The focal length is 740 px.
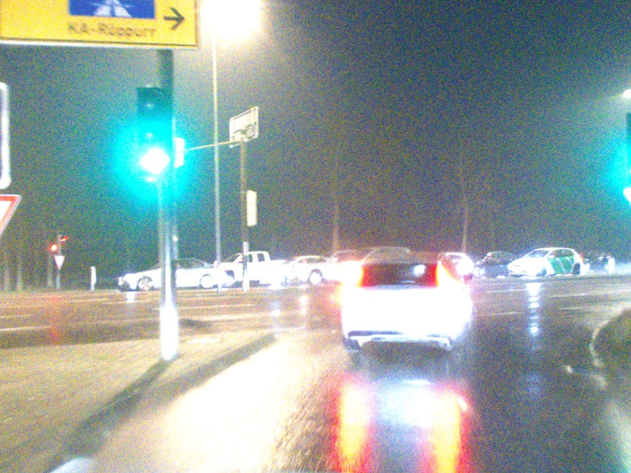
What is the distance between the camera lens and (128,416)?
22.2 feet

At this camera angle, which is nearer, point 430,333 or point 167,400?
point 167,400

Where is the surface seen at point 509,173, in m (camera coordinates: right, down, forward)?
(16.68, -5.17, 63.91)

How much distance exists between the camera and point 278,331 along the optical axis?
14.2 metres

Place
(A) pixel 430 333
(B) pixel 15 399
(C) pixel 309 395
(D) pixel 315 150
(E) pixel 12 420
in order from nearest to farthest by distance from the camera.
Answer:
(E) pixel 12 420 < (B) pixel 15 399 < (C) pixel 309 395 < (A) pixel 430 333 < (D) pixel 315 150

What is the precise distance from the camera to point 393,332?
392 inches

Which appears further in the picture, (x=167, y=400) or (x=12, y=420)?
(x=167, y=400)

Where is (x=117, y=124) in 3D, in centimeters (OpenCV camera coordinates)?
(-256, -138, 965)

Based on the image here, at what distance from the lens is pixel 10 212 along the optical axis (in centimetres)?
1004

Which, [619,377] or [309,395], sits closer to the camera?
[309,395]

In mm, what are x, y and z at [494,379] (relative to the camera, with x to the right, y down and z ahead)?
(2151, 1648, 8923)

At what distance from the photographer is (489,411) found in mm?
7299

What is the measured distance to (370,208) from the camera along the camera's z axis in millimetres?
62515

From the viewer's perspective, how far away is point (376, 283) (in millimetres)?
10123

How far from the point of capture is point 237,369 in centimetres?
967

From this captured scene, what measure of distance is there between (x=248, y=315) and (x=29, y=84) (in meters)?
9.39

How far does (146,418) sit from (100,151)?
3.86m

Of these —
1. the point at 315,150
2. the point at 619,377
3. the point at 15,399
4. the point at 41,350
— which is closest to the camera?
the point at 15,399

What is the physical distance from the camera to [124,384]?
7.96m

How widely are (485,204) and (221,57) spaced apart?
44.3m

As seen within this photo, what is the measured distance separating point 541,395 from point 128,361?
5.10m

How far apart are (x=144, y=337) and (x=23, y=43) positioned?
585 centimetres

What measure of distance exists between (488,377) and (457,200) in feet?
146
